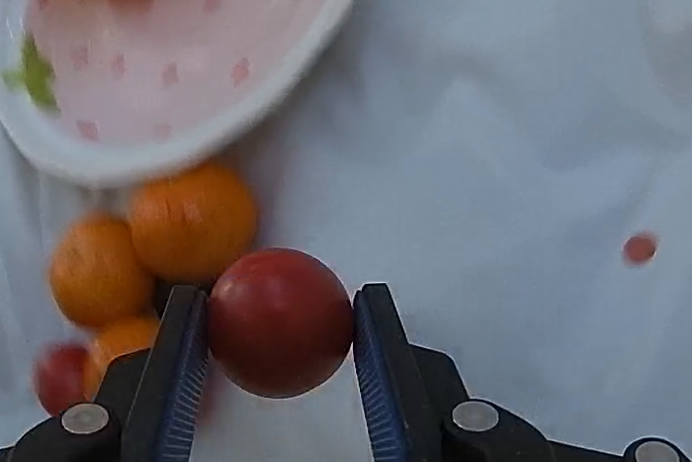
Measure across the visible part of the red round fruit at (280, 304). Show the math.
Actual span ≈ 3.2 cm
Edges: (280, 248), (280, 398)
Apparent span = 398 − 248 = 150 px
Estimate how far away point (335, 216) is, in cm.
19.6
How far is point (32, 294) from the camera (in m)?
0.246
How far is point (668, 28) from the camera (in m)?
0.157
